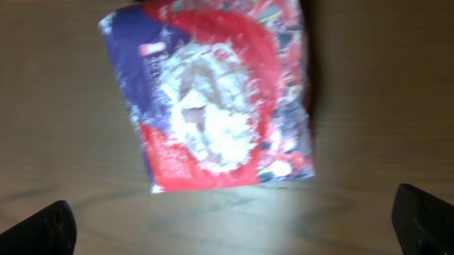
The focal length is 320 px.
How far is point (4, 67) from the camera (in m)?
0.27
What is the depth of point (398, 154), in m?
0.25
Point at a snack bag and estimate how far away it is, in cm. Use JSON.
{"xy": [208, 46], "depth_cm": 17.6}
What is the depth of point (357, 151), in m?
0.25
